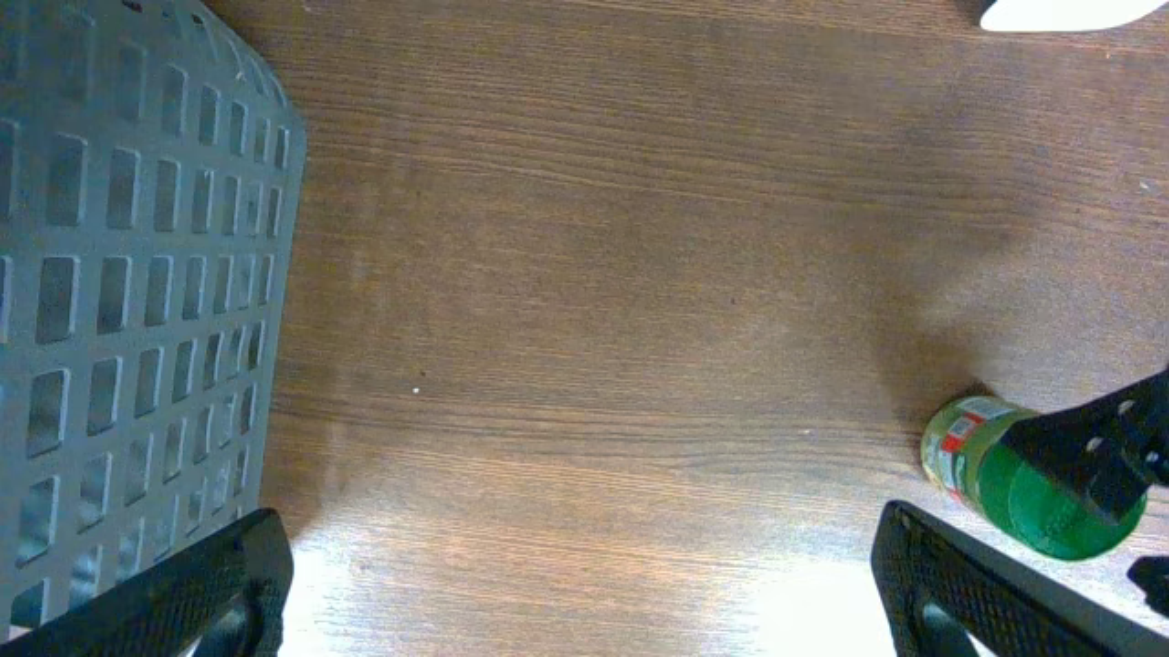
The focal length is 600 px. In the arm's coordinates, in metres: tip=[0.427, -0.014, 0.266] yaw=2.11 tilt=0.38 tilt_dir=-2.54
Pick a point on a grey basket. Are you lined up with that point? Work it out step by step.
Grey basket: pixel (152, 126)
Where the gripper would land: (596, 350)
Error right in the picture: about -0.161 m
Error up in the picture: about 0.097 m
Picture right, in the arm's axes = (cos(yaw), sin(yaw)) = (cos(2.11), sin(2.11)) = (-0.513, 0.858)
Picture up, in the arm's axes = (-sin(yaw), cos(yaw)) = (-0.858, -0.513)
Move = error right * picture right + error up * picture up = -0.161 * (-0.513, 0.858) + 0.097 * (-0.858, -0.513) = (-0.001, -0.188) m
Goal = tip + move = (0.427, -0.014) + (-0.001, -0.188) = (0.426, -0.202) m
Distance to move = sqrt((-0.001)^2 + (-0.188)^2) = 0.188 m
Lined up (within 0.02 m)? 0.188 >= 0.02, so no
